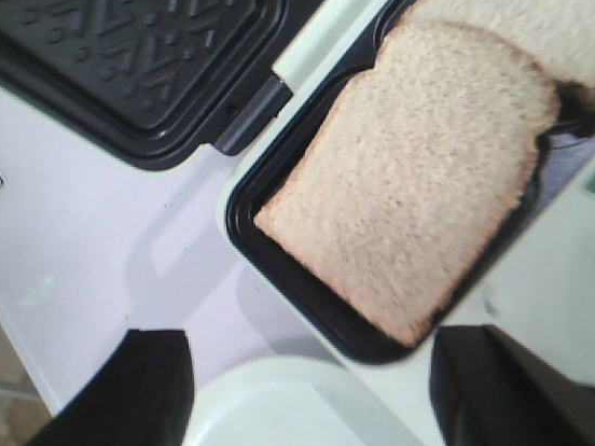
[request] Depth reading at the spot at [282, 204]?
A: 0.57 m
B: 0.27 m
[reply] B
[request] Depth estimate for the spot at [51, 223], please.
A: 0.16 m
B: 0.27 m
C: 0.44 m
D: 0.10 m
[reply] C
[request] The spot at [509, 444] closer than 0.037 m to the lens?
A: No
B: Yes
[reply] A
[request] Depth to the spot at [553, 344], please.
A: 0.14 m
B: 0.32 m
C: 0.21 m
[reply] C
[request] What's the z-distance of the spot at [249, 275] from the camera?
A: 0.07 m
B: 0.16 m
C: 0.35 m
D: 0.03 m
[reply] C
